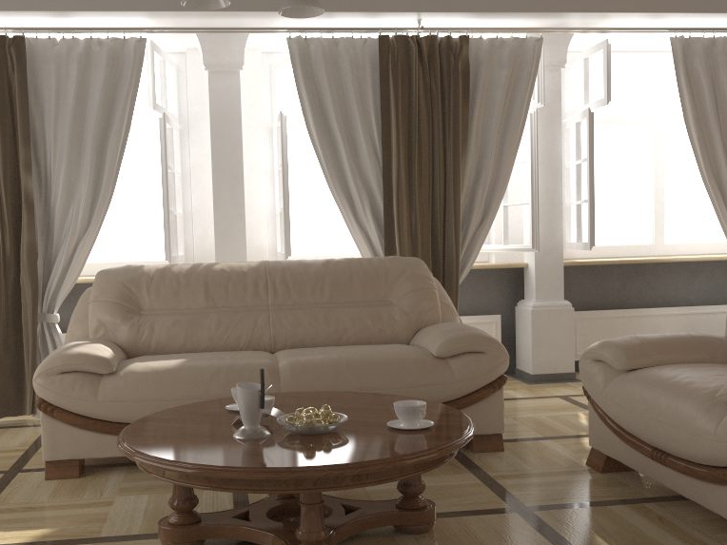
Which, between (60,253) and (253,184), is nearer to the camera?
(60,253)

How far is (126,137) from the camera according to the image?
16.0ft

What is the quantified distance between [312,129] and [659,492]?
2.87 metres

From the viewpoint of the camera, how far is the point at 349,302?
434 cm

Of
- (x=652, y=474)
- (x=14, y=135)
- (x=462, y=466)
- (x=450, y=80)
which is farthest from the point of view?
(x=450, y=80)

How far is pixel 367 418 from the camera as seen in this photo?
9.27 ft

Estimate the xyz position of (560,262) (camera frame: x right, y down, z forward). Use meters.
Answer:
(1.32, -0.06, 5.74)

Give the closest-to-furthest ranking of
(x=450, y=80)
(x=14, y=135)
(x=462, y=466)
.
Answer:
(x=462, y=466) → (x=14, y=135) → (x=450, y=80)

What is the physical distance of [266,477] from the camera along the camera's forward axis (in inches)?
87.0

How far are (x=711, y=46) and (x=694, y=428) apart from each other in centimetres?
354

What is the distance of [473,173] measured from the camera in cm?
528

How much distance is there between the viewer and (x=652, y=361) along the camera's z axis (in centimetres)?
335

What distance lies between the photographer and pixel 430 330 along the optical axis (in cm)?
414

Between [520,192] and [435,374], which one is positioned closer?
[435,374]

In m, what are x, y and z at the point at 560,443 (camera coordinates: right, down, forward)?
(0.93, 0.81, 4.02)

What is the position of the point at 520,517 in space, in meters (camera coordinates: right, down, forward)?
(0.55, 0.86, 2.97)

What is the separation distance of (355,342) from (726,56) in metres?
3.13

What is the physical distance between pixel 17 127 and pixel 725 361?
3.84 metres

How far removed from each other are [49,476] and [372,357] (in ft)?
4.93

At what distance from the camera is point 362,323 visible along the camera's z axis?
168 inches

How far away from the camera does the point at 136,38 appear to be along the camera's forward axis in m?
4.86

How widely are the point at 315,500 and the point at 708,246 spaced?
494 centimetres

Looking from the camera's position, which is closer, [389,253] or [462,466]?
[462,466]
